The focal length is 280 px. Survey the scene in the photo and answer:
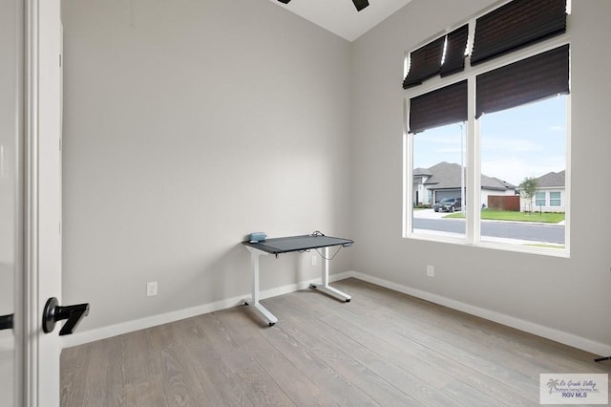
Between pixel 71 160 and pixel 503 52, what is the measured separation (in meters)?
3.73

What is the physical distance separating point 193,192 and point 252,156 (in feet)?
2.45

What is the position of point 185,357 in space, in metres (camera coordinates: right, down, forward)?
(-0.87, 1.12, 2.01)

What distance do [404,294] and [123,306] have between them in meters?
2.85

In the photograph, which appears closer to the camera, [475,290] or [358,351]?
[358,351]

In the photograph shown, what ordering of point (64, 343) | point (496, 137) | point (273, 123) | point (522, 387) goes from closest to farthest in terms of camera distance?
point (522, 387) < point (64, 343) < point (496, 137) < point (273, 123)

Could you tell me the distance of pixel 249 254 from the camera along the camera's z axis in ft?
9.99

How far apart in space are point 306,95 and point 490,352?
10.4 ft

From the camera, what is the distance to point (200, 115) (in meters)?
2.72

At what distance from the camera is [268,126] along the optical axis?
3174 millimetres

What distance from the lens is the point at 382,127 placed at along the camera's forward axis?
3557 millimetres

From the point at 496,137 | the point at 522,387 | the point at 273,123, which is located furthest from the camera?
the point at 273,123

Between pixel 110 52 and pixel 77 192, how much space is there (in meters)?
1.17

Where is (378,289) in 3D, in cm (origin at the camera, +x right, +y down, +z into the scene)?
(90, 106, 343)

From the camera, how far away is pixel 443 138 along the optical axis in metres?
3.12

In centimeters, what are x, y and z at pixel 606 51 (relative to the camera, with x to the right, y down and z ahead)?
(216, -109, 199)

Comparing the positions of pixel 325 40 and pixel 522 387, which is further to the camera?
pixel 325 40

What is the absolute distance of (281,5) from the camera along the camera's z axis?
3.24 m

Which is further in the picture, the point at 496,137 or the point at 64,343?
the point at 496,137

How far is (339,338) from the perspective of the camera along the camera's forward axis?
229cm

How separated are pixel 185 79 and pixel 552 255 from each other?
352cm

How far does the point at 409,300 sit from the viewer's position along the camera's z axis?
10.1ft

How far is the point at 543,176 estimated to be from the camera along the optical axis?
2.38 metres
